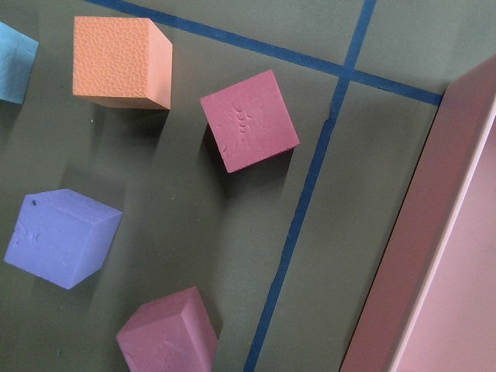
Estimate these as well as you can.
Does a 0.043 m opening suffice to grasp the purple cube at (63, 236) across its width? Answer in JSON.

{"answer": false}

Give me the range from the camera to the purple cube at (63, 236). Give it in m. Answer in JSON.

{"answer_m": 0.288}

